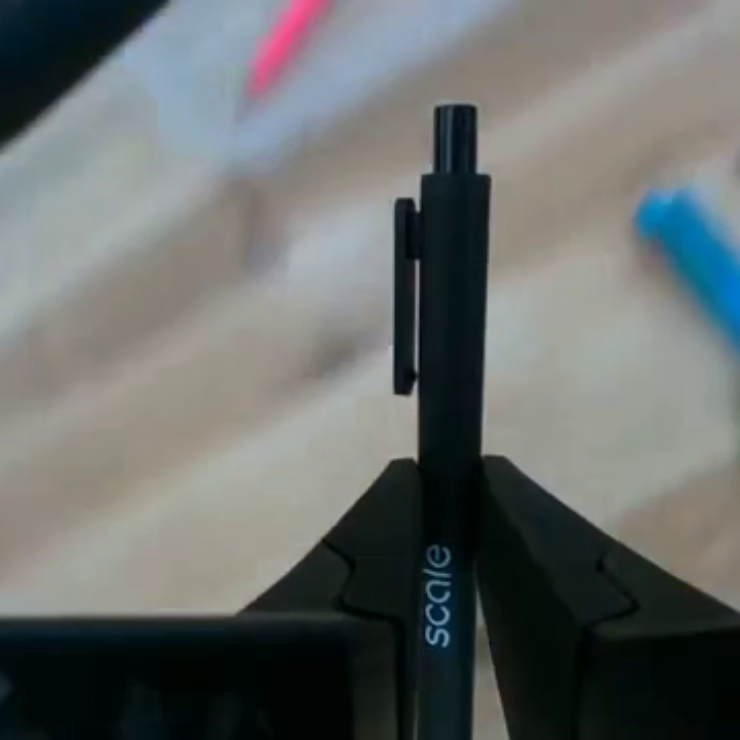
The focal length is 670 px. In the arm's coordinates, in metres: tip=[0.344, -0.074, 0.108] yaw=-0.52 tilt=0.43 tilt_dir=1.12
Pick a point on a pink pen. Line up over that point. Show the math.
Pink pen: at (272, 52)
Going straight down, the gripper lands at: (436, 461)
Error right in the image: about -0.057 m
Error up in the image: about 0.145 m
Image right, in the arm's axes = (cos(yaw), sin(yaw)) = (cos(-0.52), sin(-0.52)) = (0.868, -0.497)
Image up, in the arm's axes = (-sin(yaw), cos(yaw)) = (0.497, 0.868)
Move = error right * image right + error up * image up = -0.057 * (0.868, -0.497) + 0.145 * (0.497, 0.868) = (0.023, 0.154) m
New position = tip + move = (0.344, -0.074) + (0.023, 0.154) = (0.367, 0.080) m
Length of the move = sqrt(0.023^2 + 0.154^2) = 0.156 m
Lined up already (within 0.02 m)? 0.156 >= 0.02, so no
